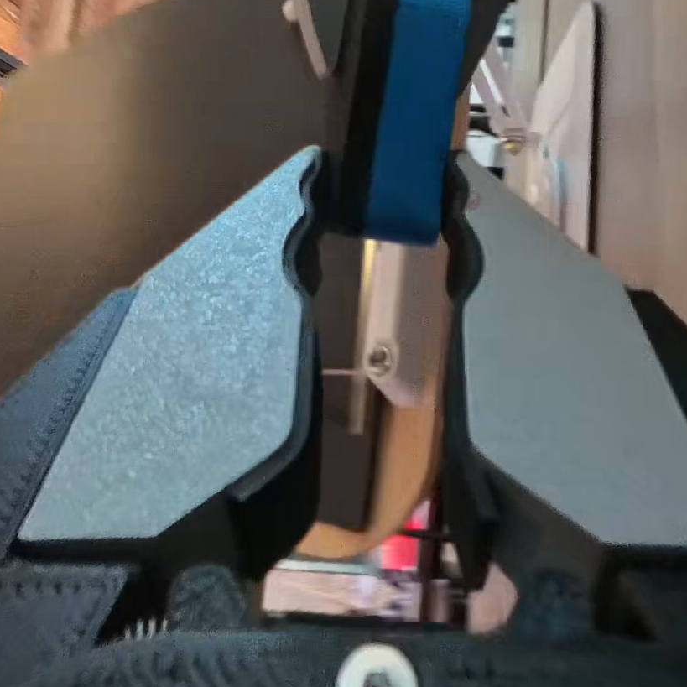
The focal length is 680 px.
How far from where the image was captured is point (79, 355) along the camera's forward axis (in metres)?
0.087

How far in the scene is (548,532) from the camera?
0.069 metres

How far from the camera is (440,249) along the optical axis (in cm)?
27.1

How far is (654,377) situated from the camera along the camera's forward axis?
0.081 meters

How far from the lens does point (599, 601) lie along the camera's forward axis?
0.225 feet

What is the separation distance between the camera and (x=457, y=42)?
0.386 ft

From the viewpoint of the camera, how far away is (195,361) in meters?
0.086

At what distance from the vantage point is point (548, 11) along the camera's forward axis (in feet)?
1.469

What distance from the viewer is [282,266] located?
0.098 m
